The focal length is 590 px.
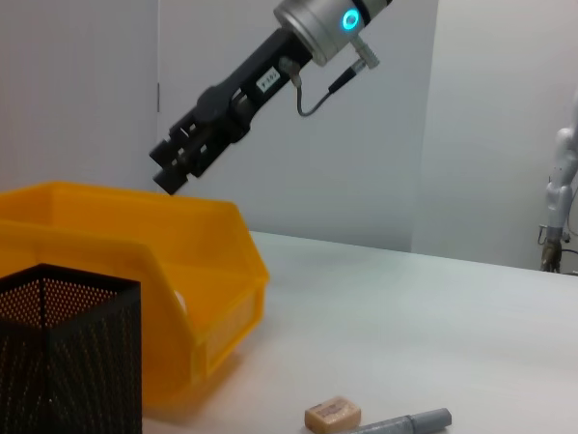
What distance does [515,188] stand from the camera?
251.8 cm

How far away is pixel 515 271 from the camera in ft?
2.454

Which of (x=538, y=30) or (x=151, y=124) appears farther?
(x=538, y=30)

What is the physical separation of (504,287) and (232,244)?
1.187ft

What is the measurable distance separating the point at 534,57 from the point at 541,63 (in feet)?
0.127

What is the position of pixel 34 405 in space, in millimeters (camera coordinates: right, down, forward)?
(-118, 87, 273)

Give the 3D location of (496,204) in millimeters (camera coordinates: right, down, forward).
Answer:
(887, -54, 2547)

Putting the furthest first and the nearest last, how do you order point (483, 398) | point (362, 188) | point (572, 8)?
point (572, 8)
point (362, 188)
point (483, 398)

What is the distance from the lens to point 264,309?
1.901 feet

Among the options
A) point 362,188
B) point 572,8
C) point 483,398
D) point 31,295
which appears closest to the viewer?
point 31,295

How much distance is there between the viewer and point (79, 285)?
33.8 centimetres

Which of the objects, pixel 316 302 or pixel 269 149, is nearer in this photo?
pixel 316 302

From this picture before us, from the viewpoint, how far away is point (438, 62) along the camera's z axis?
2.484 metres

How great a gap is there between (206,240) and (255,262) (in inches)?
1.79

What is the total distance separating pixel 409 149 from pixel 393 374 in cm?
42.6

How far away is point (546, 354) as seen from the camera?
1.706 feet

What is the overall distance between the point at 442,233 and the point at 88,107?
212.4 cm

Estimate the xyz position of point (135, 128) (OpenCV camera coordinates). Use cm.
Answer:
(-21.5, -12.5, 82.4)

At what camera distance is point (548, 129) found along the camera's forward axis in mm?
2453

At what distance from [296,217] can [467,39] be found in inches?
73.83

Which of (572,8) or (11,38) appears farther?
(572,8)

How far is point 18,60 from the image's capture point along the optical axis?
2.421 feet

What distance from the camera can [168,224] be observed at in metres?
0.497
